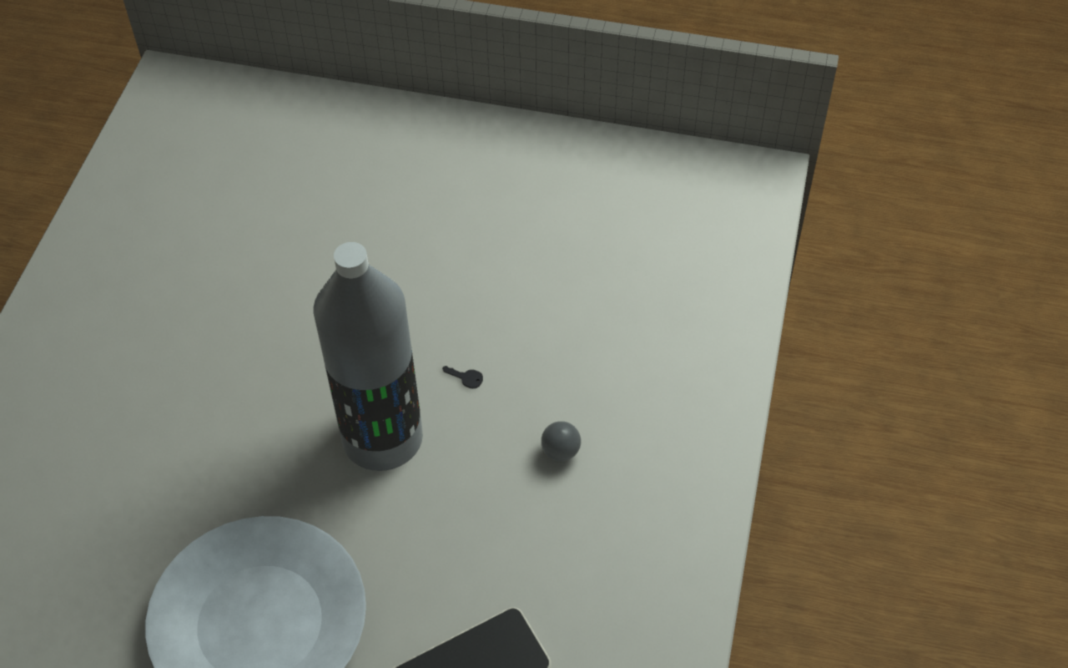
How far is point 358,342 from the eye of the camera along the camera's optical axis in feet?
4.455

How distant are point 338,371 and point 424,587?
9.45 inches

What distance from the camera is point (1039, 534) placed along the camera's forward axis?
7.215 feet

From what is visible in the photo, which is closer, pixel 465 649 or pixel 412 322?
pixel 465 649

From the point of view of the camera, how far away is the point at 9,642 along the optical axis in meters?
1.435

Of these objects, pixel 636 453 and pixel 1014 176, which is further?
pixel 1014 176

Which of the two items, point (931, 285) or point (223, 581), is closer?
point (223, 581)

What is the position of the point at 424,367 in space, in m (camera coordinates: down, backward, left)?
(0.038, -1.624, 0.123)

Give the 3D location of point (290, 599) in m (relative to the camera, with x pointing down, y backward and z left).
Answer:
(0.266, -1.455, 0.244)

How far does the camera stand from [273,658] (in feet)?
4.653

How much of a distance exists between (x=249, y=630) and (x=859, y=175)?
158.9 cm

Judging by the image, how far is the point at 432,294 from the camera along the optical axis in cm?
168.5

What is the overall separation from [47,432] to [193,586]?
0.268m

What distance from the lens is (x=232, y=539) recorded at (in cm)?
148.0

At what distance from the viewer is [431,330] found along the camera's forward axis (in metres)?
1.655

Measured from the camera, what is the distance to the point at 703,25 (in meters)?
2.868

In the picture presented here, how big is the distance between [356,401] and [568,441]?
23.2 centimetres
